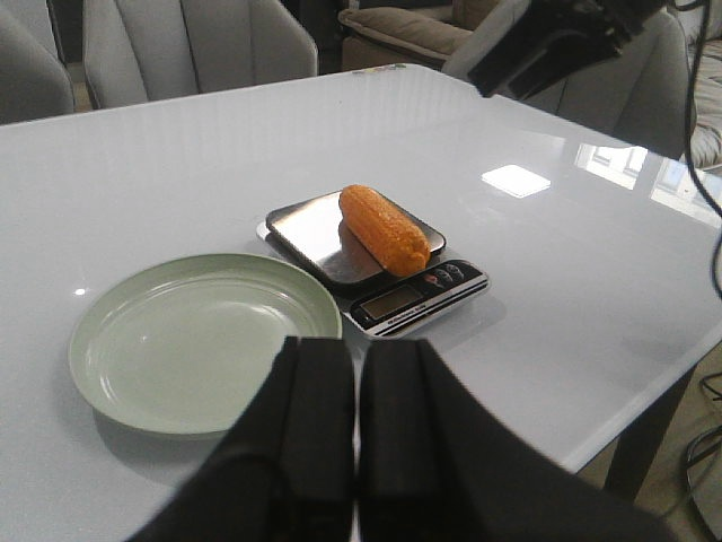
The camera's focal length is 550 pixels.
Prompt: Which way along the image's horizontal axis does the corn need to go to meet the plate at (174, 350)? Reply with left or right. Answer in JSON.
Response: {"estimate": "left"}

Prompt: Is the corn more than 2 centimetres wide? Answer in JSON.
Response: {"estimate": true}

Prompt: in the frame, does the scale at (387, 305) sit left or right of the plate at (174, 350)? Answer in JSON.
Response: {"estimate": "right"}

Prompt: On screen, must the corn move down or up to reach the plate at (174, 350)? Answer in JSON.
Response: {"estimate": "down"}

